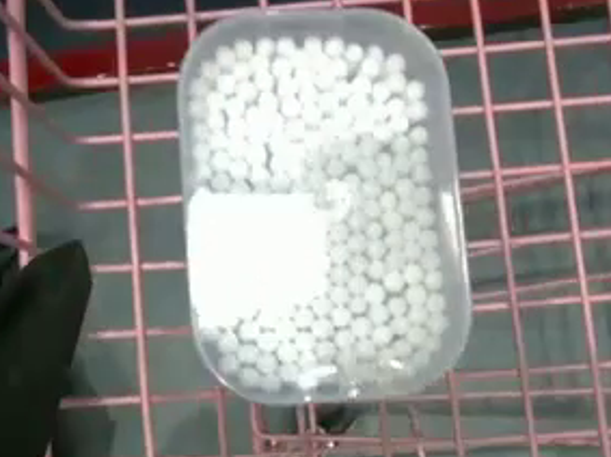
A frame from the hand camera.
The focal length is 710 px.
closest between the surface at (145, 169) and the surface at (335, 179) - The surface at (335, 179).
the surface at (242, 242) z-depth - 16.0 centimeters.
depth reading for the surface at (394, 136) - 16.4 centimeters.
